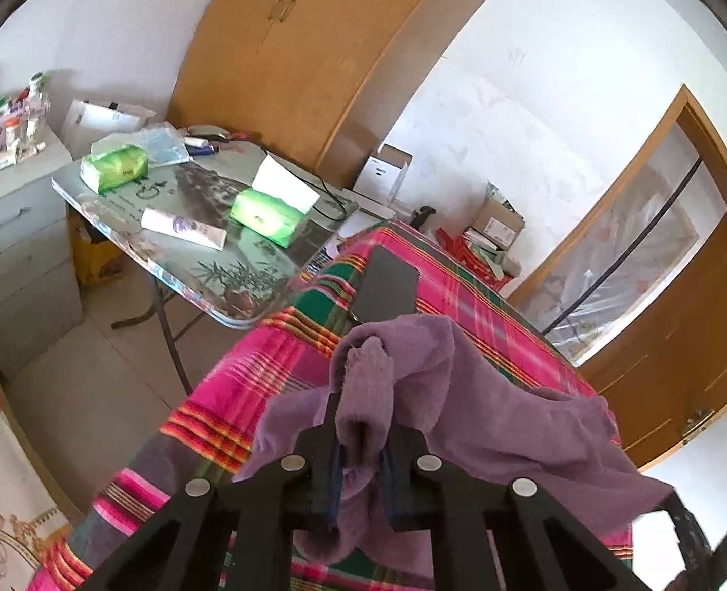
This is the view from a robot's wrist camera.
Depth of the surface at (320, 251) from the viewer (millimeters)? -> around 620 mm
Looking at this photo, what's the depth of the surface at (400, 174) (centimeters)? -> around 137.1 cm
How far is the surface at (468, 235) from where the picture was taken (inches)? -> around 49.0 in
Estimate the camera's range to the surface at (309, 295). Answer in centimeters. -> around 31.4 cm
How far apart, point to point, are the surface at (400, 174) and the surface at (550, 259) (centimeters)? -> around 82.5 cm
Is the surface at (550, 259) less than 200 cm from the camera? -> yes
